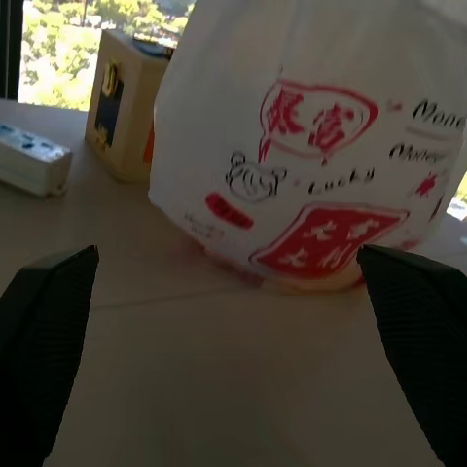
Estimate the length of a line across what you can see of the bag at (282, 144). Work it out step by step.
Physical size ≈ 20.1 cm
Endpoints: (155, 144), (461, 144)
Apparent size = 461 − 155 = 306 px
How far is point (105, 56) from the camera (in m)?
0.412
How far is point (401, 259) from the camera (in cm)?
8.4
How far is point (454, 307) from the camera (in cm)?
6.8
